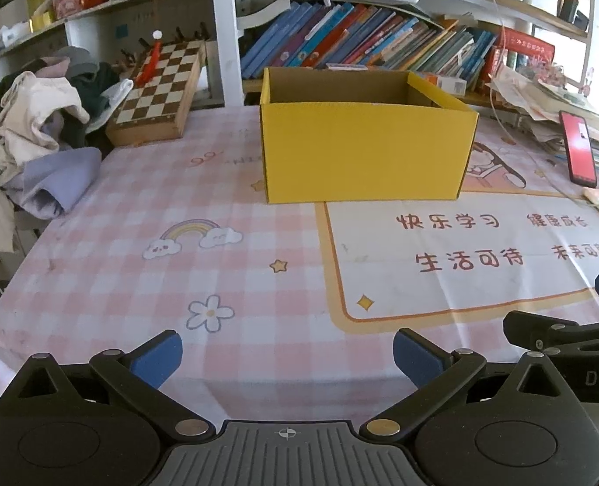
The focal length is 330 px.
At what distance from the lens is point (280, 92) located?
1.530 ft

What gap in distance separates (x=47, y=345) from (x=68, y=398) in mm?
234

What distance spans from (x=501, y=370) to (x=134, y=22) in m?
1.087

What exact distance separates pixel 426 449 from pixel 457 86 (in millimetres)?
805

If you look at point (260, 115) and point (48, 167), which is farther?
point (48, 167)

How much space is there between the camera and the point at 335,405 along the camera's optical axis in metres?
0.208

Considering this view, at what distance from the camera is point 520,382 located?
66mm

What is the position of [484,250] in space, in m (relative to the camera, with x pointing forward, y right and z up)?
(0.306, 0.196, -0.007)

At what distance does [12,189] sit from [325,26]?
70.8 cm

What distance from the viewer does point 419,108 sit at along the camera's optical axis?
0.293 meters

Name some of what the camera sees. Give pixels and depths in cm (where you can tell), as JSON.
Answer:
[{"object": "yellow box", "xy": [364, 150], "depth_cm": 32.4}, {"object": "phone", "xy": [579, 148]}, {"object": "chessboard", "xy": [159, 91], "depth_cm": 52.0}]

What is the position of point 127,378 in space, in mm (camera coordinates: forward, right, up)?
(74, -46, -36)

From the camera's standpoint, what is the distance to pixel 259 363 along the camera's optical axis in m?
0.218

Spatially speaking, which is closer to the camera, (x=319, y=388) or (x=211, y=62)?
(x=319, y=388)

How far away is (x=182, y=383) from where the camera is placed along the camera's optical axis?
0.678 ft

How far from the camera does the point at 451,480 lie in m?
0.040

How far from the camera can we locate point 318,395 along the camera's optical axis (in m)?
0.210

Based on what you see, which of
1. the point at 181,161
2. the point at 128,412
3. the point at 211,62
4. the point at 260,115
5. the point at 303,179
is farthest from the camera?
the point at 211,62
